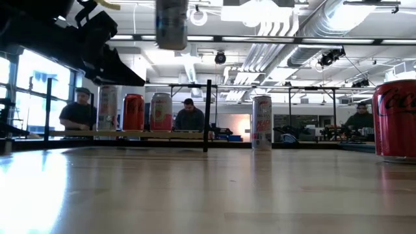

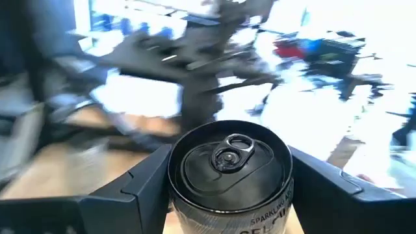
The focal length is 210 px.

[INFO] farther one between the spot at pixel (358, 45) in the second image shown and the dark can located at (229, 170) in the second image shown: The spot at pixel (358, 45) in the second image shown.
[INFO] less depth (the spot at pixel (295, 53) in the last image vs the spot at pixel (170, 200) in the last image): The spot at pixel (170, 200) in the last image.
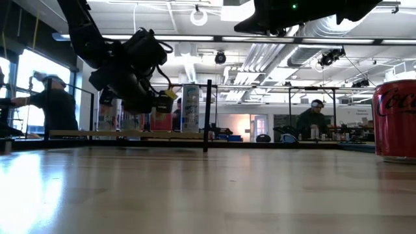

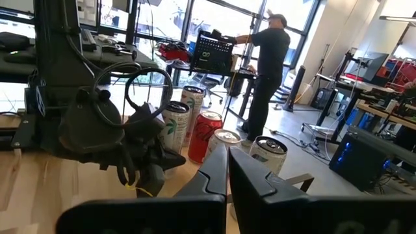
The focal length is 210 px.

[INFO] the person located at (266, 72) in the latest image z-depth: 2.4 meters.
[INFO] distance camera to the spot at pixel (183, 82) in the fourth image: 3.7 meters.
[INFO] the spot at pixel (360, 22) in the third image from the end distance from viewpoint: 2.2 meters.
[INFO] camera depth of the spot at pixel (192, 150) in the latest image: 0.5 meters.
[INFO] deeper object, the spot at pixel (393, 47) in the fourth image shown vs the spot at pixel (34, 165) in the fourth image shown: The spot at pixel (393, 47) in the fourth image shown.
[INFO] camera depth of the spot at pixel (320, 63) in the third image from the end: 2.3 meters.
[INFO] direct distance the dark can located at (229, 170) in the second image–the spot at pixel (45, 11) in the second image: 0.7 meters.
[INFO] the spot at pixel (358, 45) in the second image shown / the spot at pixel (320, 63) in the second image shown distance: 0.4 meters.
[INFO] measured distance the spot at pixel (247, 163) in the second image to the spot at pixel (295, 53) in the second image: 2.5 meters.
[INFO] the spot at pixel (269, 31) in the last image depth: 2.2 meters.
